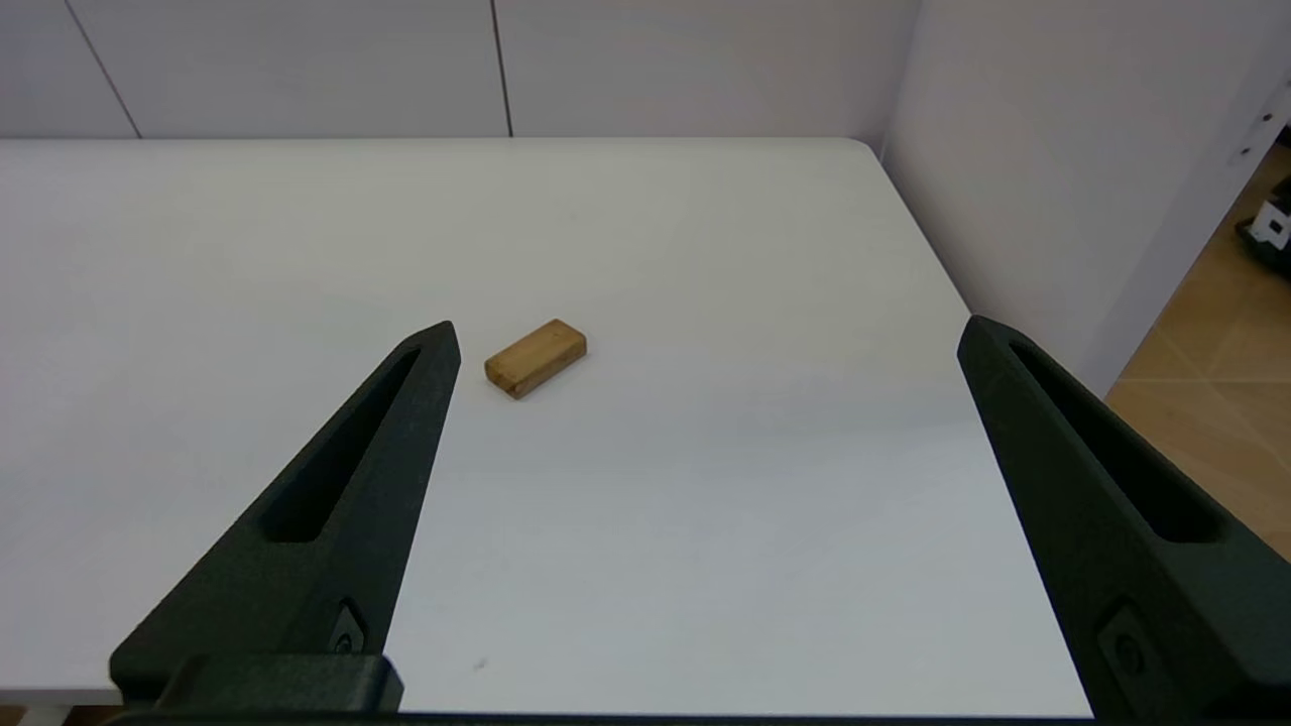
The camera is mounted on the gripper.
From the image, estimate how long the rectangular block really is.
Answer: 2.5 in
